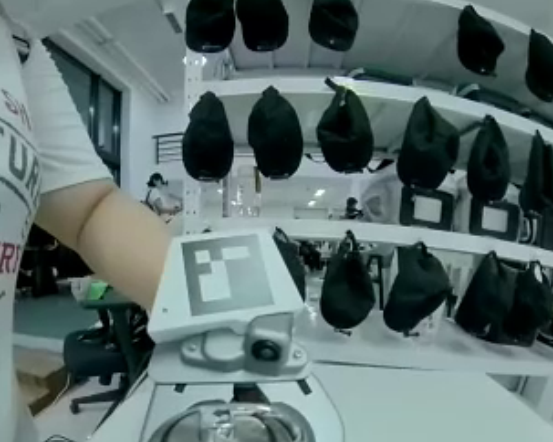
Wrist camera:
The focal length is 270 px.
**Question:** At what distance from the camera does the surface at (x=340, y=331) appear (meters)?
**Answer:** Close to 0.869m.

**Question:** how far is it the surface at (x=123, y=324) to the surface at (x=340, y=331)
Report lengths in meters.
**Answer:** Roughly 0.954m in a straight line.

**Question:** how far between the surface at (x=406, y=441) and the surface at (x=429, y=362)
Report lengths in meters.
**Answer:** It comes to 0.601m.

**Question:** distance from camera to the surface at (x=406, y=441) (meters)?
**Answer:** I'd estimate 0.235m.

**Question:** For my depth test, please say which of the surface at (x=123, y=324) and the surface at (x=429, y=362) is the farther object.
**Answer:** The surface at (x=123, y=324), I'd say.

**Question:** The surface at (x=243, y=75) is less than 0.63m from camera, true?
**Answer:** no

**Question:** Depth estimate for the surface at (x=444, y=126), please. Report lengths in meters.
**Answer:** Looks like 0.710m.

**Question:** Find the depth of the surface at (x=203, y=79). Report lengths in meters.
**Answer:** The camera is 0.834m from the surface at (x=203, y=79).

